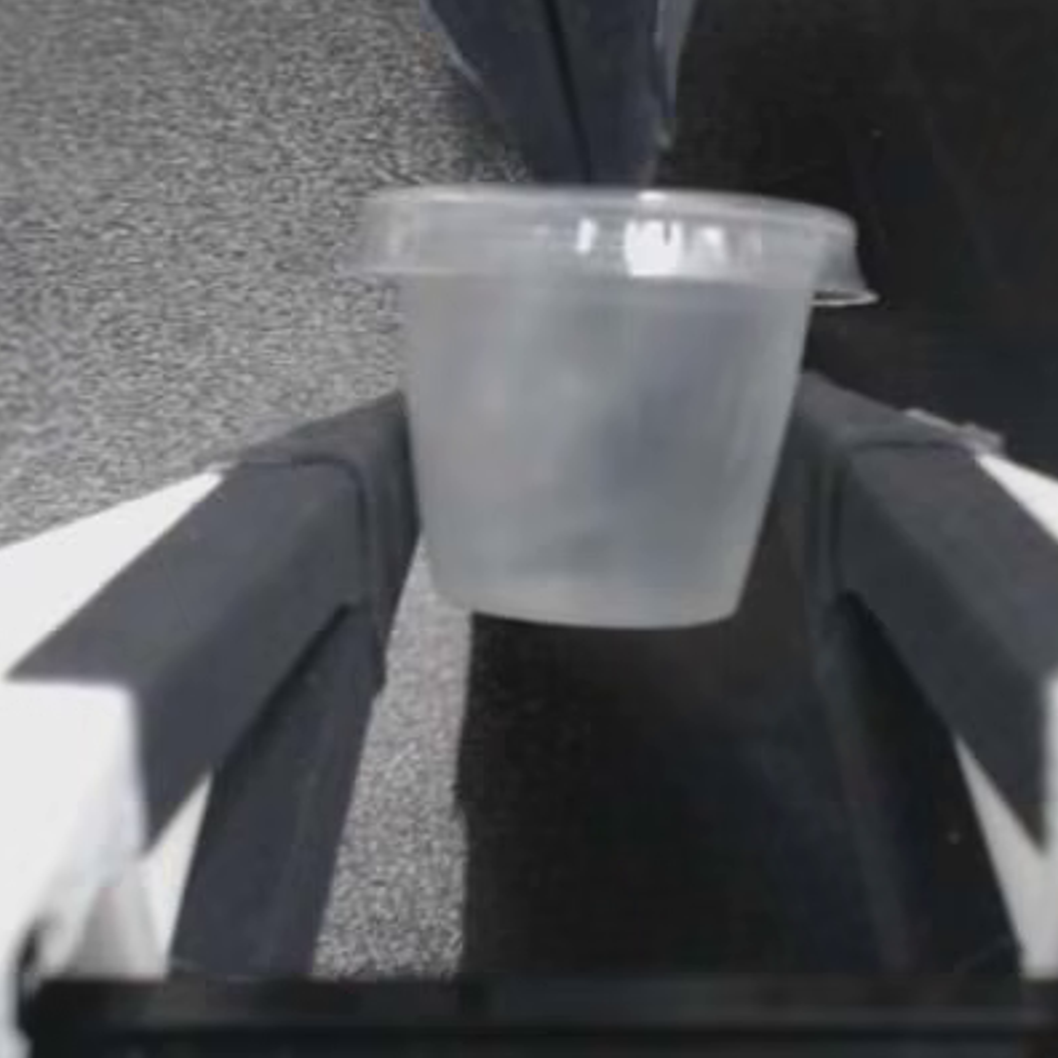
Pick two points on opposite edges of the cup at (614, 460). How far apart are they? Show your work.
Physical span ~ 2.8 cm
Edges: (614, 191), (614, 626)
Apparent span = 626 - 191 = 435 px
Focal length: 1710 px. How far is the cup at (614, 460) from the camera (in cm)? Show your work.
Distance from the camera = focal length * physical span / apparent span = 1710 * 2.8 / 435 = 11.0 cm
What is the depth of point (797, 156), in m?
0.166
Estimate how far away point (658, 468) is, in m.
0.107
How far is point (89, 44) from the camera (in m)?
0.205
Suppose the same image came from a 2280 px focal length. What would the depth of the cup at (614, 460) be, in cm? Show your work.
Distance from the camera = focal length * physical span / apparent span = 2280 * 2.8 / 435 = 14.7 cm
